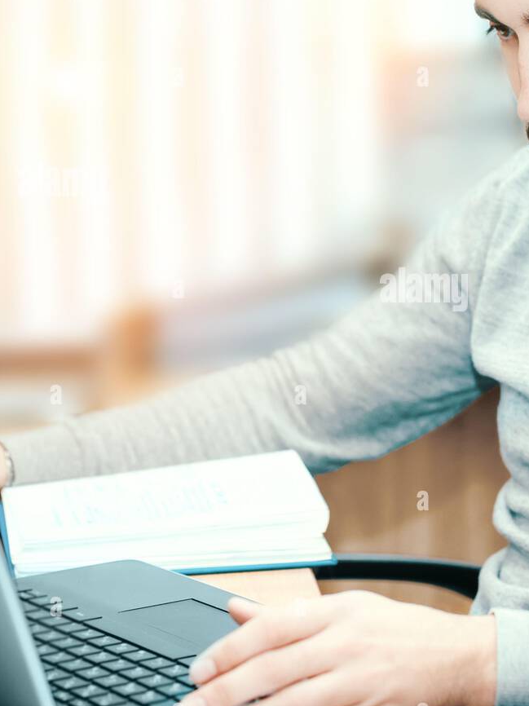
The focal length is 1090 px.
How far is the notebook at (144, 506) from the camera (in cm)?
93.7
